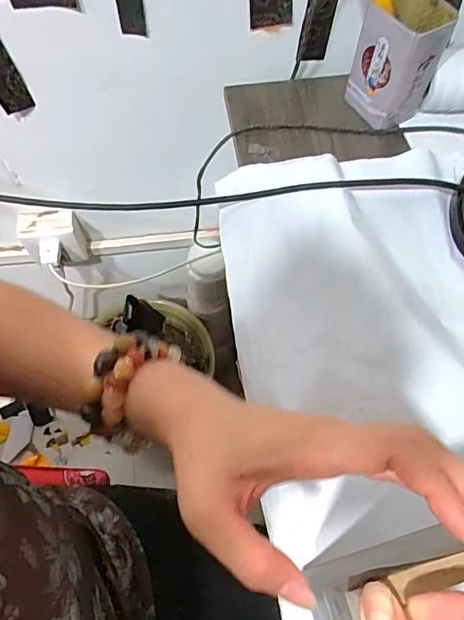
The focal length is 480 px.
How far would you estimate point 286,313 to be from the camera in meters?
0.447

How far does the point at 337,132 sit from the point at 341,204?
0.117 meters

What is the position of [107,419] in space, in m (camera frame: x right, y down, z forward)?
(-0.074, 0.065, 0.285)

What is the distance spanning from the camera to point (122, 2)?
48.3 cm

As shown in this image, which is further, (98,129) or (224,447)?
(98,129)

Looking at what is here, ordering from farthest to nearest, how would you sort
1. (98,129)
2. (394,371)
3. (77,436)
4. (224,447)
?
(77,436) → (98,129) → (394,371) → (224,447)

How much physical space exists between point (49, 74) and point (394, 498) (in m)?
0.571

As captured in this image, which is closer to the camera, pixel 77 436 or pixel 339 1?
pixel 339 1

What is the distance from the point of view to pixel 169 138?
25.47 inches

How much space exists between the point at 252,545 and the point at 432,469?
82 millimetres

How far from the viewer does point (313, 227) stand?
46.2 centimetres

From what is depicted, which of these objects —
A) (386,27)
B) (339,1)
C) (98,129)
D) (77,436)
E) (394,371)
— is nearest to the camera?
(394,371)

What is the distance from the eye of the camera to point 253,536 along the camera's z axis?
0.208 meters

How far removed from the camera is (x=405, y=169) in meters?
0.533

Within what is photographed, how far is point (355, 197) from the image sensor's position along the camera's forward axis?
1.585 feet

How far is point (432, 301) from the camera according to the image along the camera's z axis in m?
0.444

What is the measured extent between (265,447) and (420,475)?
0.066m

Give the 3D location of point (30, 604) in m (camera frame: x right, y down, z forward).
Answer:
(-0.096, 0.141, 0.228)

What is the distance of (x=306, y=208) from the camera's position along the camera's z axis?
47.2cm

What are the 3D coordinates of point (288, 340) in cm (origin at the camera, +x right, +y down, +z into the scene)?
(5.2, 2.9, 44.1)

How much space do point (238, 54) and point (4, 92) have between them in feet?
0.891

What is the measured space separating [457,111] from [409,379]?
0.332m

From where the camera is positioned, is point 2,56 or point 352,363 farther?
point 2,56
